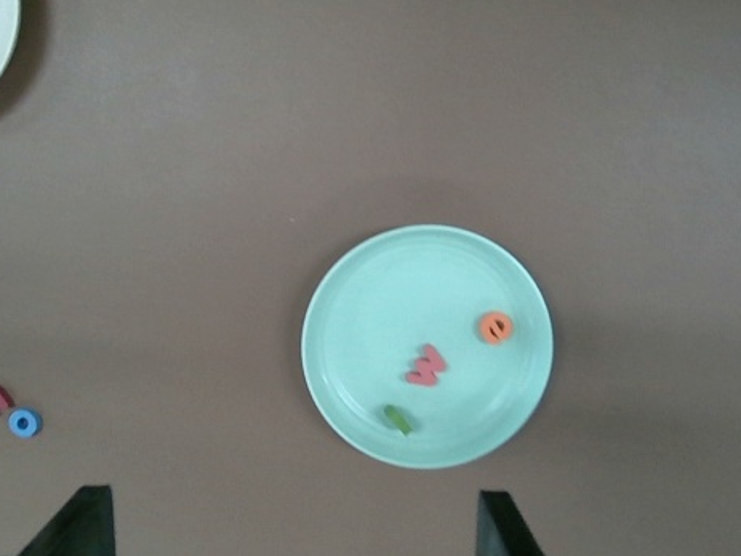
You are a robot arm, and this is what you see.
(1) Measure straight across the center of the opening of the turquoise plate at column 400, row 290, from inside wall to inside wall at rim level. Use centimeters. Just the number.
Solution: 18.9
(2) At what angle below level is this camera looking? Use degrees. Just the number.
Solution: 81
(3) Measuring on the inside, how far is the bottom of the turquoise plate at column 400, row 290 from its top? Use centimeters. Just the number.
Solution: 2.0
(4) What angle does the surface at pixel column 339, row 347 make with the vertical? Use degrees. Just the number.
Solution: 78
